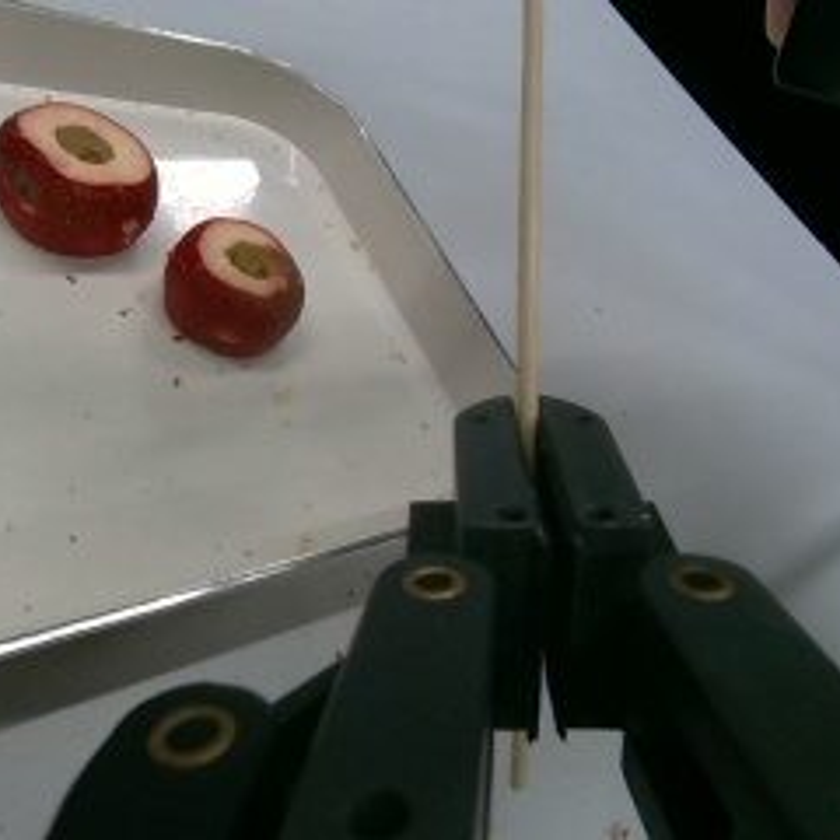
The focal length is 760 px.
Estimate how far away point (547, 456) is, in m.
0.09
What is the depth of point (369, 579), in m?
0.15
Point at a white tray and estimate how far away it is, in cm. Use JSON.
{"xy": [26, 474], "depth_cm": 12.8}
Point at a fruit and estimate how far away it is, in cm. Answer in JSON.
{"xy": [71, 166], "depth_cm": 14.7}
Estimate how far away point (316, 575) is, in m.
0.15
